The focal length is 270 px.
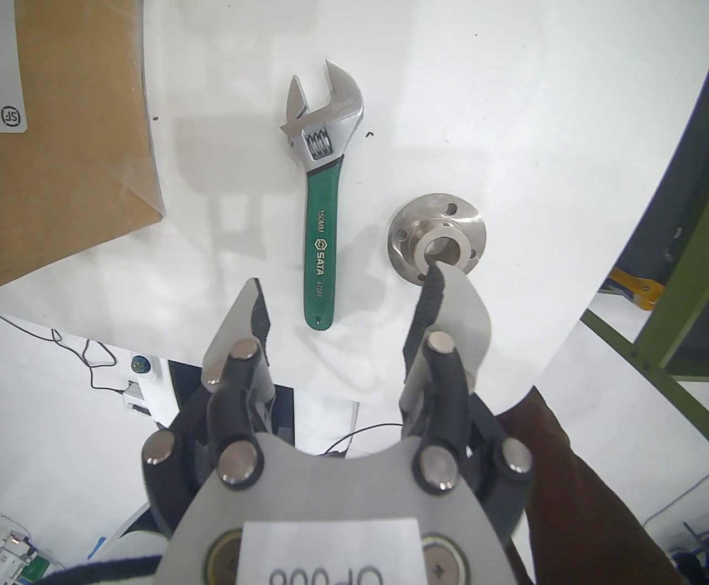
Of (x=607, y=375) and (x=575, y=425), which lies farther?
(x=575, y=425)

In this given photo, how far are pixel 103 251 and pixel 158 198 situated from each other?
0.247ft

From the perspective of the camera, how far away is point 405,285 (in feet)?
0.580

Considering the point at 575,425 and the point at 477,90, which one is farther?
the point at 575,425

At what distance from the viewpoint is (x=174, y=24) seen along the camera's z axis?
0.415 feet

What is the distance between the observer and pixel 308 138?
138mm

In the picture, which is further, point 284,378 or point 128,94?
point 284,378

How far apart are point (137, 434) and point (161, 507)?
1.793m

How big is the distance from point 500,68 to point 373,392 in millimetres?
229

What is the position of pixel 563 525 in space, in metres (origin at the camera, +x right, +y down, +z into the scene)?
(0.360, 0.384, 0.373)

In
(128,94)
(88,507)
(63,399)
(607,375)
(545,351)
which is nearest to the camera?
(128,94)

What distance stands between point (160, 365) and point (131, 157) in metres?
0.607

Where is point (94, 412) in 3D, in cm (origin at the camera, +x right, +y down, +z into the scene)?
(-126.0, 65.9, 131.4)

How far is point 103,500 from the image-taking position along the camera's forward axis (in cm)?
174.5

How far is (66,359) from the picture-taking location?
1.169 metres

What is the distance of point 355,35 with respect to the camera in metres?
0.121

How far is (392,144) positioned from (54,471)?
9.467ft

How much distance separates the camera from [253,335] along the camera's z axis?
98mm

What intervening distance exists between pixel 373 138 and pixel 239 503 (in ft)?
0.513

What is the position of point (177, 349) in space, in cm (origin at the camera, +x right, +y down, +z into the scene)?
(-14.2, 5.7, 23.2)

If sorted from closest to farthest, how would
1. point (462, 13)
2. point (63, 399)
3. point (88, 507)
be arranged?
point (462, 13), point (63, 399), point (88, 507)

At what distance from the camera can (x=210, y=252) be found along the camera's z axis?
0.185 m

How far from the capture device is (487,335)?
3.56 inches
